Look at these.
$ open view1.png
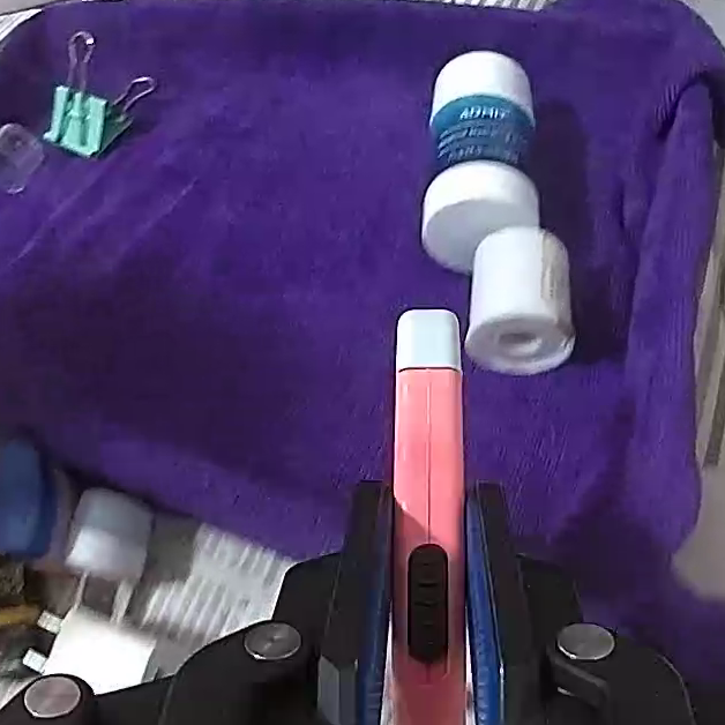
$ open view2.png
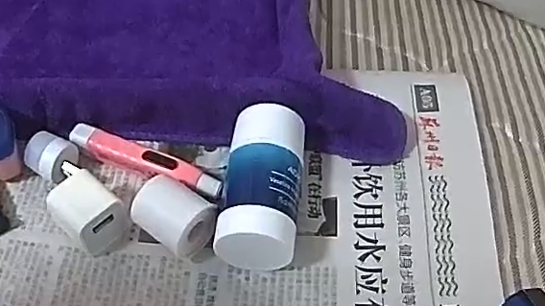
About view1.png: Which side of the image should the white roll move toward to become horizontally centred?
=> left
